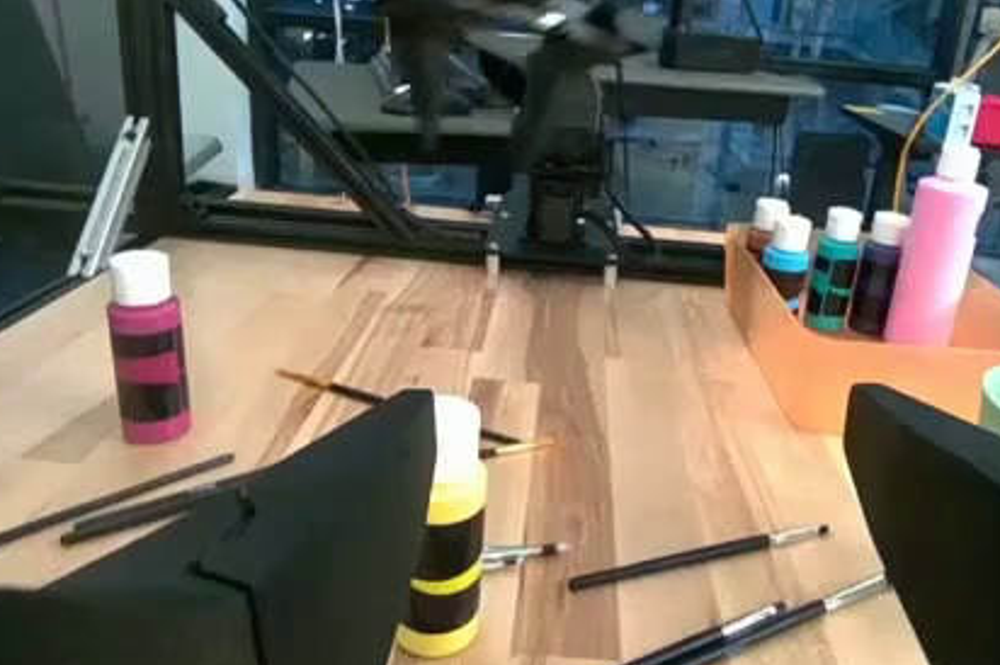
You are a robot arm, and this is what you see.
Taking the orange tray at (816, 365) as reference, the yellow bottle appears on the left side in the photo.
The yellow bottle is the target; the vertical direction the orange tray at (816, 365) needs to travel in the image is down.
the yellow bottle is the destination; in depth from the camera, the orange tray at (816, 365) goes closer
